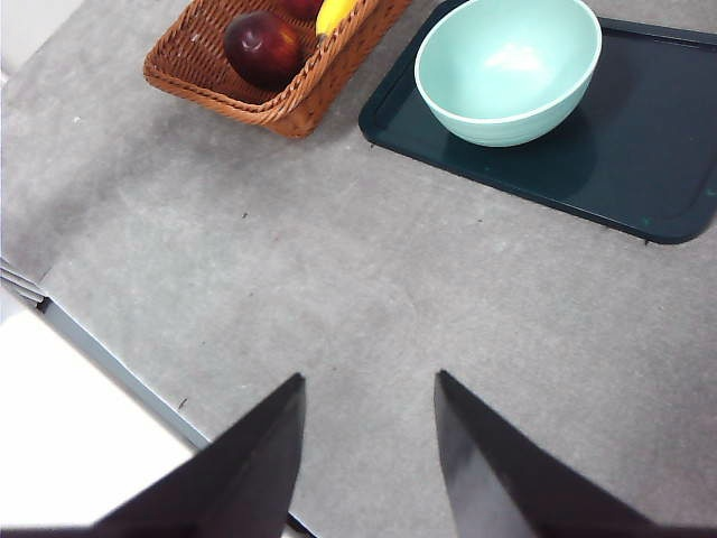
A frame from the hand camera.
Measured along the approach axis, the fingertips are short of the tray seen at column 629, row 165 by 0.228 m.
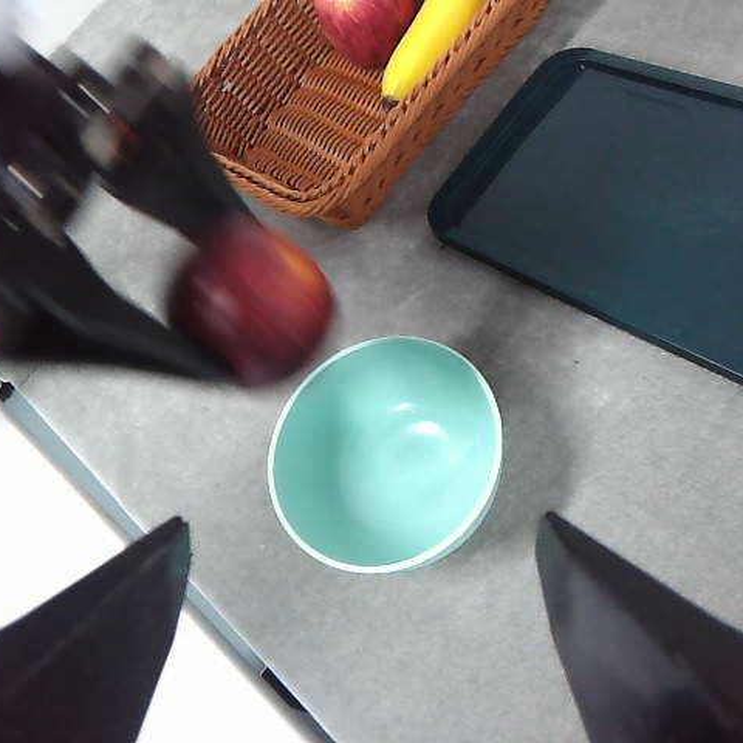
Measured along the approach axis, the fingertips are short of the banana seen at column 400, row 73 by 0.384 m.
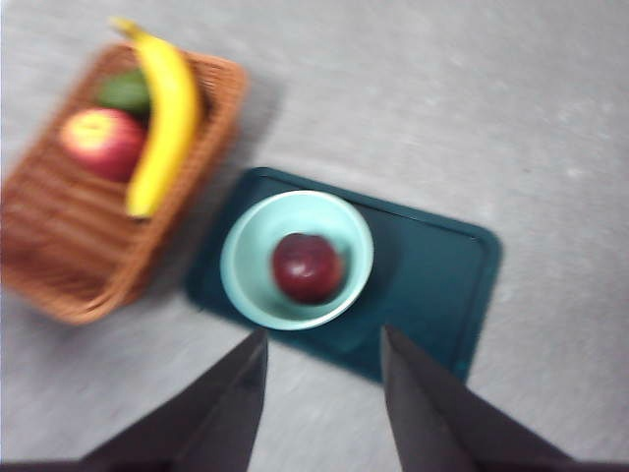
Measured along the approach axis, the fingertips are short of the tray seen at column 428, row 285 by 0.238 m.
